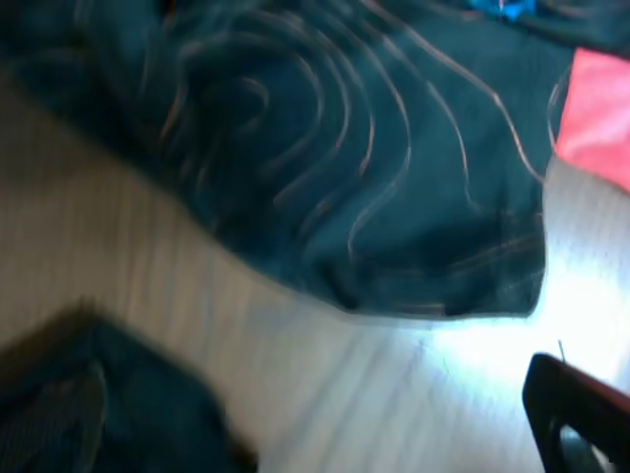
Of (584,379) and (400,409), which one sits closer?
(584,379)

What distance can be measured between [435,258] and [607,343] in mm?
97

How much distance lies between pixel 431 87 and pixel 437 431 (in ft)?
0.517

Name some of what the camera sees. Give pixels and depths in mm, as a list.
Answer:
- dark line-patterned shirt [341, 145]: 176 mm

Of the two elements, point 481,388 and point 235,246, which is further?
point 481,388

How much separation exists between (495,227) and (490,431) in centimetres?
10.0

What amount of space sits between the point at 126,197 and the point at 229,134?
5.0cm

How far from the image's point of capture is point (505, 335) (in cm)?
19.8

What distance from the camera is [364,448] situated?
20.3 cm

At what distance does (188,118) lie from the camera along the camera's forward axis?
169 millimetres

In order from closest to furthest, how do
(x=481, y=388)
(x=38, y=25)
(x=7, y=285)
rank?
(x=38, y=25), (x=7, y=285), (x=481, y=388)

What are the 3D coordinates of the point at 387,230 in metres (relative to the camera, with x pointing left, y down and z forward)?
(-0.031, -0.003, 0.184)

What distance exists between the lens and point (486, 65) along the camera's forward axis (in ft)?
0.564

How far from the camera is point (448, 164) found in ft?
0.592

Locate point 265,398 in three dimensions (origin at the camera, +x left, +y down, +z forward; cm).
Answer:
(2.2, 7.4, 19.4)

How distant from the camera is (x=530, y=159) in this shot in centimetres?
18.1

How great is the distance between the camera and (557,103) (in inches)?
6.93

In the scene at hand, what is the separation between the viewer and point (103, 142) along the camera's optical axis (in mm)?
170
